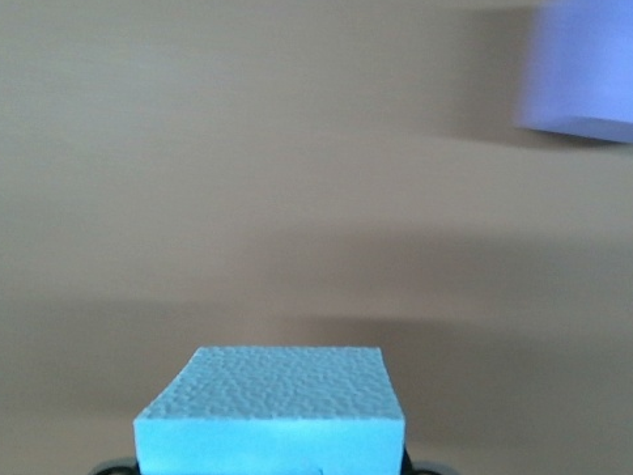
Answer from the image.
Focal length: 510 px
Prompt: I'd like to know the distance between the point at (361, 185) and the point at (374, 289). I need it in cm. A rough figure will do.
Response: Roughly 5 centimetres in a straight line.

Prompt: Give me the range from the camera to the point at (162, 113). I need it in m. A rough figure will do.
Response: Roughly 0.25 metres from the viewpoint.

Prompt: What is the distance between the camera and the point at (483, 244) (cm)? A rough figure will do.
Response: I'd say 26 centimetres.

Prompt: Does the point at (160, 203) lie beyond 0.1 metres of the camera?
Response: Yep.

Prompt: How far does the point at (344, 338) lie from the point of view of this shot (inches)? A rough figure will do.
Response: About 10 inches.

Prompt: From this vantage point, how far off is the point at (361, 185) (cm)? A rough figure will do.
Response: It's about 25 centimetres away.

